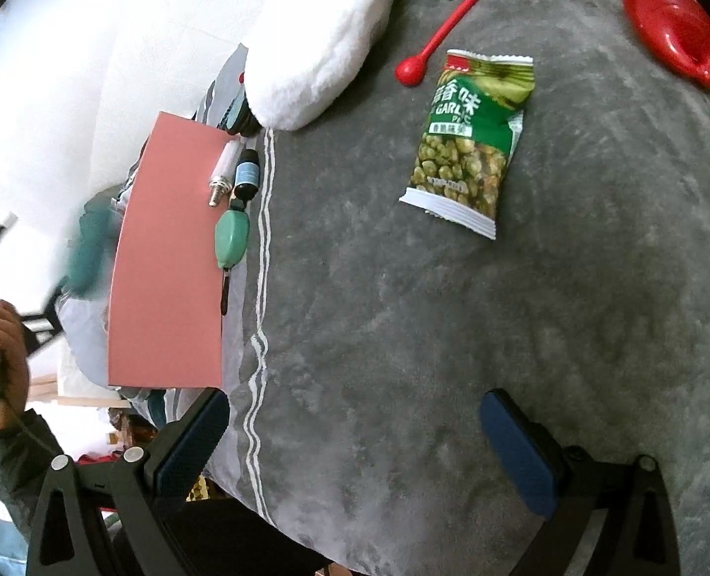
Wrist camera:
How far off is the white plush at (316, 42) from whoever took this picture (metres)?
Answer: 0.140
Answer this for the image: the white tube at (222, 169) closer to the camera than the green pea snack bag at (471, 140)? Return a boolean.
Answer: False
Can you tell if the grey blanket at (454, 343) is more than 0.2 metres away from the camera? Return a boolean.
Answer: False
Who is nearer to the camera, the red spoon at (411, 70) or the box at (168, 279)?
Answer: red spoon
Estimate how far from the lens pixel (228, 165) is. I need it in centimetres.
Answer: 30.9
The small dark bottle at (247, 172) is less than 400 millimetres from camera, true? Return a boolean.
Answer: True
